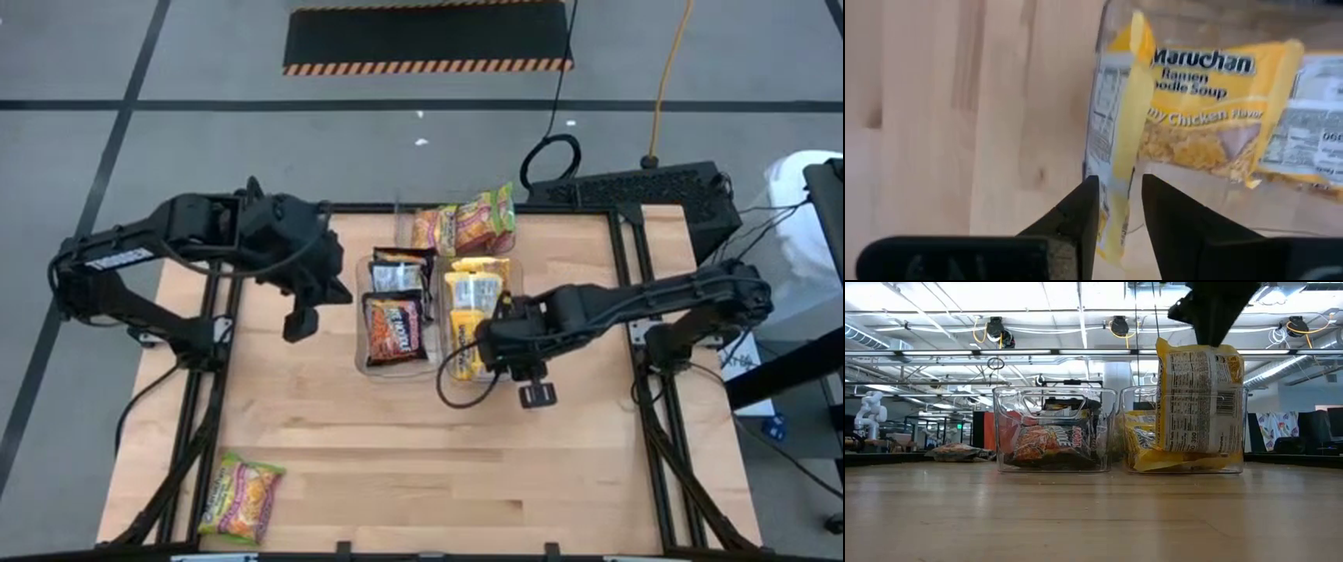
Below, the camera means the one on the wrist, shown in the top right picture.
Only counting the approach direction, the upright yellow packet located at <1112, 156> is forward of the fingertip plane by 0.010 meters.
